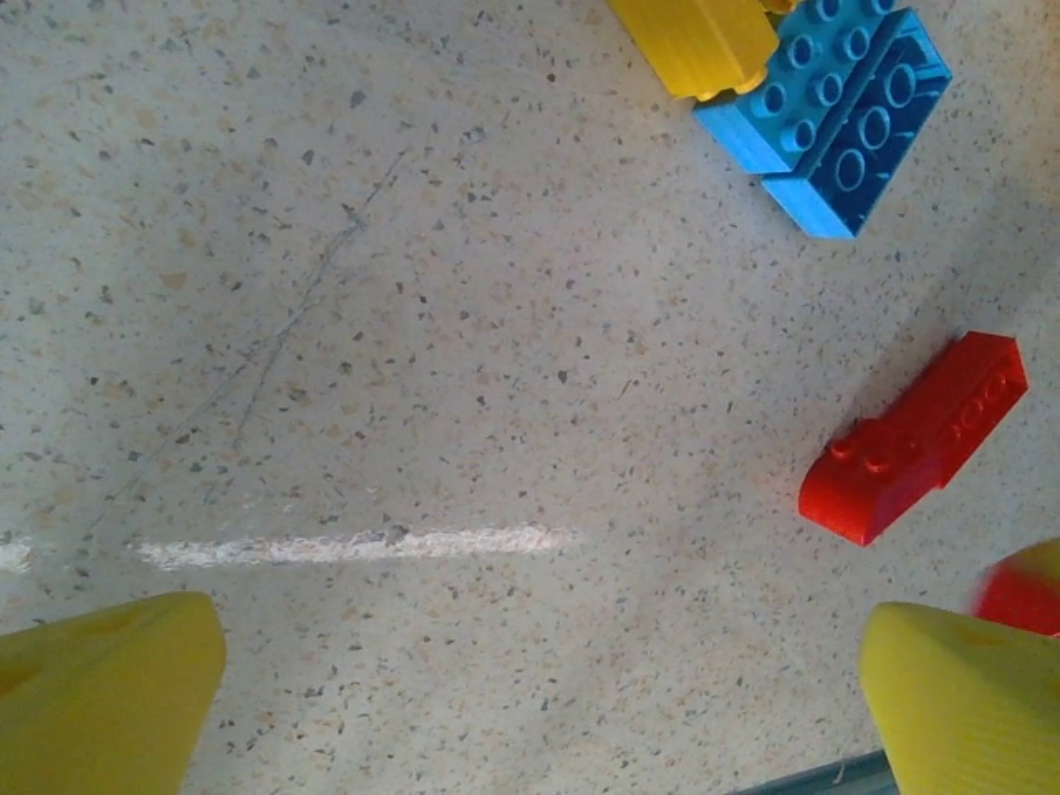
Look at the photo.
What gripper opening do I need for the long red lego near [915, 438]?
It's about 39 millimeters across.
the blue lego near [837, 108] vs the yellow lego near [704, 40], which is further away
I'd go with the blue lego.
